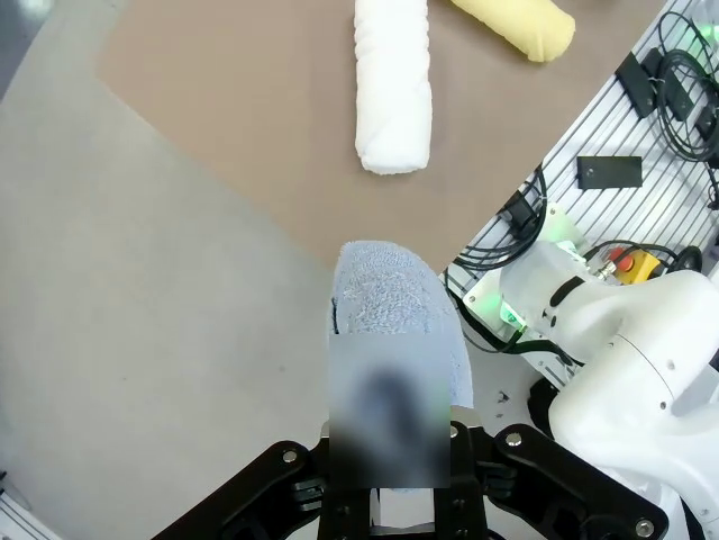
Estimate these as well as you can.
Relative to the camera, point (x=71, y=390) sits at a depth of 1.63 meters.
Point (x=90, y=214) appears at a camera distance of 1.38 meters.
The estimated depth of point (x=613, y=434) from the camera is 0.34 meters.
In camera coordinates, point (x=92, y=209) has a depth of 1.37 meters.
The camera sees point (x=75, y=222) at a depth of 1.39 meters.
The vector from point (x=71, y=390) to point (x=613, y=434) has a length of 2.17 meters.
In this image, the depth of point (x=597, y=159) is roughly 0.62 meters.
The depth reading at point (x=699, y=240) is 0.67 meters.
